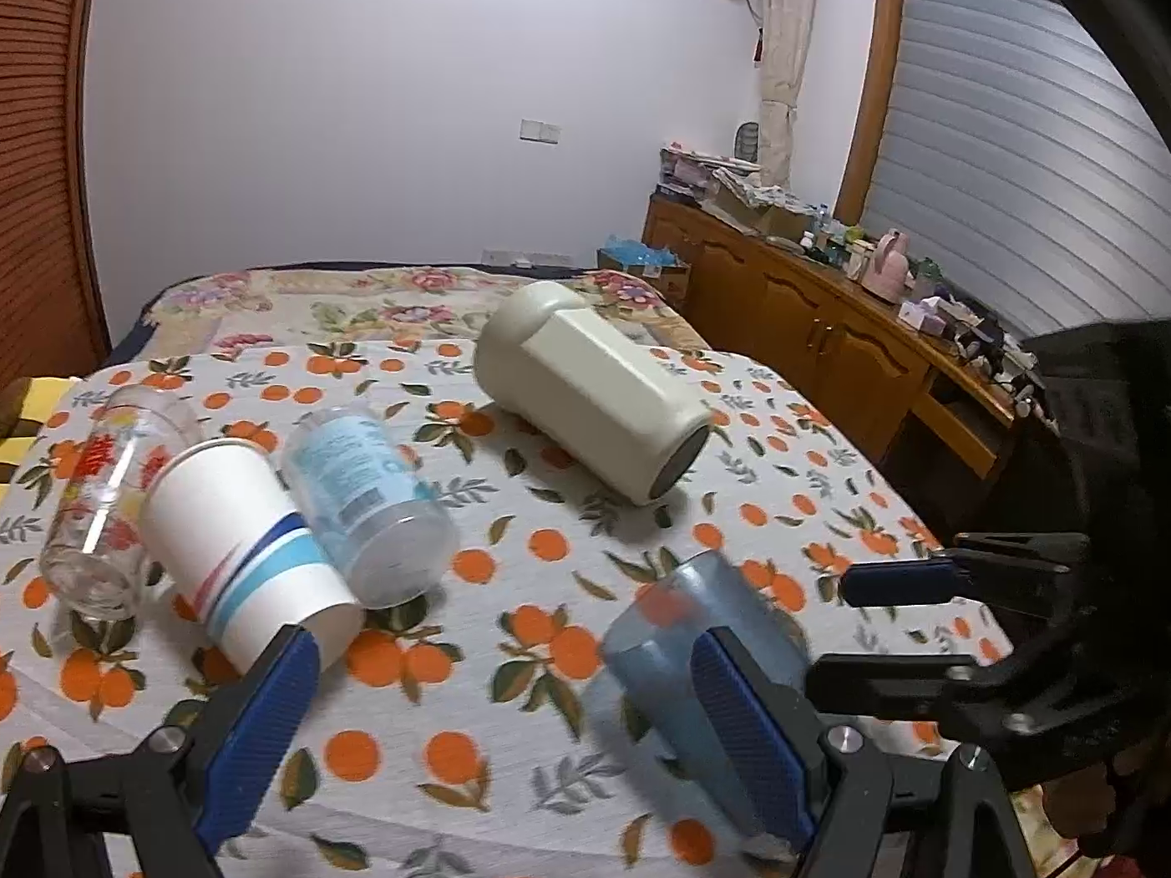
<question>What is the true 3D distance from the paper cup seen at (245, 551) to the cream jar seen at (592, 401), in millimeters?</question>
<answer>Close to 187 millimeters.</answer>
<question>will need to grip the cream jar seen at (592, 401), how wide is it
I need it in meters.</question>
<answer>It measures about 0.075 meters.</answer>
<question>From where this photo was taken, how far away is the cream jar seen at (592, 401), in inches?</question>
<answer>Approximately 10.6 inches.</answer>
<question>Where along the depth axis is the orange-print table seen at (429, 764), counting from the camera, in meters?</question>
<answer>Roughly 0.168 meters from the viewpoint.</answer>
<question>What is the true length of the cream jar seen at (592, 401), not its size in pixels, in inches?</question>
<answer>About 5.8 inches.</answer>
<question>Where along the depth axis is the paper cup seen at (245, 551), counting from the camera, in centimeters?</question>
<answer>Estimated at 15.9 centimeters.</answer>
